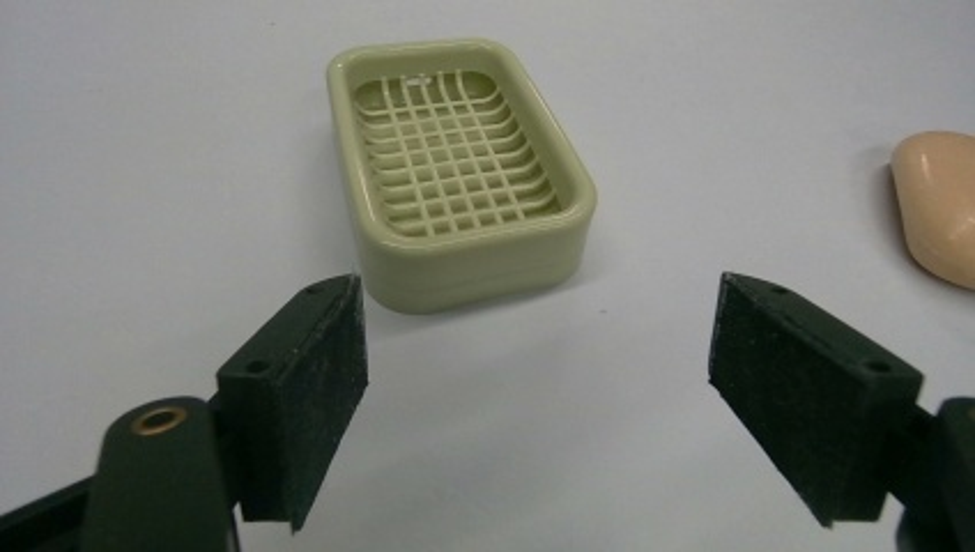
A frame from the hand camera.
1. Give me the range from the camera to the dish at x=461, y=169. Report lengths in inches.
~8.0 inches
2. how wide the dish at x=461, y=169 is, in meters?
~0.084 meters
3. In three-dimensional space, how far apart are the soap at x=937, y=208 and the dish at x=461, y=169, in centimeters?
~19.9 centimeters
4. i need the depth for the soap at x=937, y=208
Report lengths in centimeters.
~20.7 centimeters
